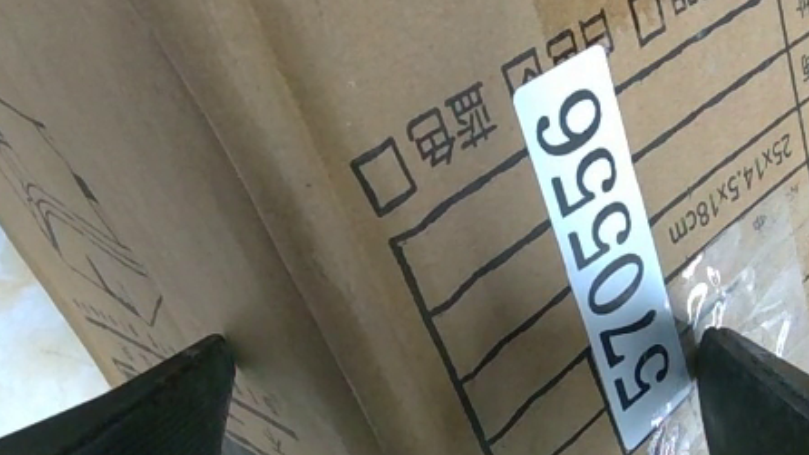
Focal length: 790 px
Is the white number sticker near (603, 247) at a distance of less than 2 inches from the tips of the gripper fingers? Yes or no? yes
